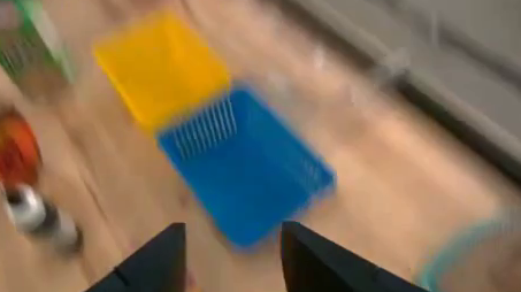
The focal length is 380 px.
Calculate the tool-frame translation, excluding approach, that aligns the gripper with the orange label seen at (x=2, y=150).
You'd move 221 millimetres left and 53 millimetres down.
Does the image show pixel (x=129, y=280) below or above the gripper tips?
In the image, pixel (x=129, y=280) is below the gripper tips.
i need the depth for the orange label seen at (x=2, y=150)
Somewhere near 388 millimetres.
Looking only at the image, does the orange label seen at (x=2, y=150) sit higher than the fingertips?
Yes.
